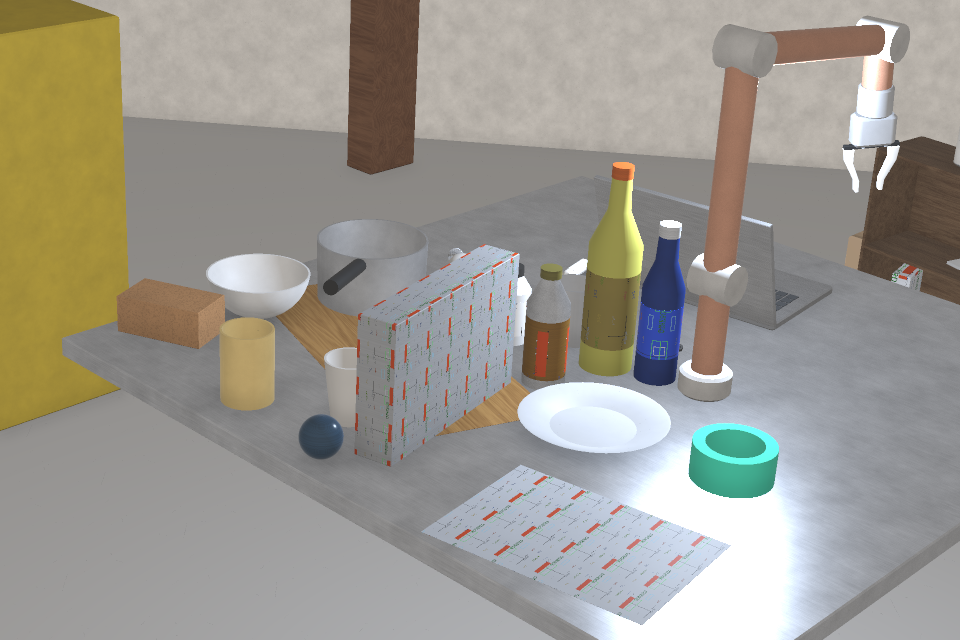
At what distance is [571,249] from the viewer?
2761 millimetres

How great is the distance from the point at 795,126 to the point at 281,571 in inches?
116.47

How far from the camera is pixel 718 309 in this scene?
221.6 centimetres

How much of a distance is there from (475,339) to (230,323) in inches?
12.86

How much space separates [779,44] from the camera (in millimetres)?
2114

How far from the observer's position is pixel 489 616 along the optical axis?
2.962 metres

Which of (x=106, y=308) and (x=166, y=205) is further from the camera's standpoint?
(x=166, y=205)

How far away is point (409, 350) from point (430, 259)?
2.269 feet

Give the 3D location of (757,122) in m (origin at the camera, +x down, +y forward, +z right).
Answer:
(-0.653, 5.415, 0.917)

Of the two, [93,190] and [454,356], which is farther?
[93,190]

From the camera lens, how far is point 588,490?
2.017 metres

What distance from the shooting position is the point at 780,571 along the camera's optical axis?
1.871 m

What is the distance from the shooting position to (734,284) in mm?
2198

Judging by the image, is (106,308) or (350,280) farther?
(106,308)

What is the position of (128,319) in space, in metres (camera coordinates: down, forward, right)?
(-0.001, 2.351, -0.504)

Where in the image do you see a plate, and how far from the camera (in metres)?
(594, 417), 2.189 metres

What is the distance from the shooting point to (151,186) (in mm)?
4944

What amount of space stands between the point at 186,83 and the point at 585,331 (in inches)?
137.13
